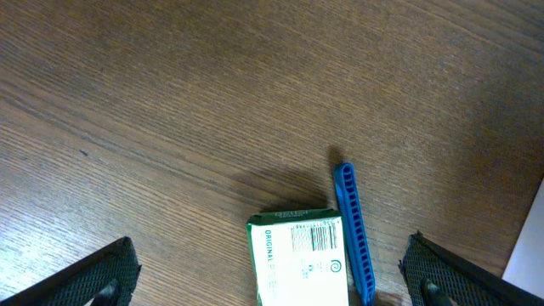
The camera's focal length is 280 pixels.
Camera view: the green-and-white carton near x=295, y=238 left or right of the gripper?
right
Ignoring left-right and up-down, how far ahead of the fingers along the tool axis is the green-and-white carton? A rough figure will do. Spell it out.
five centimetres
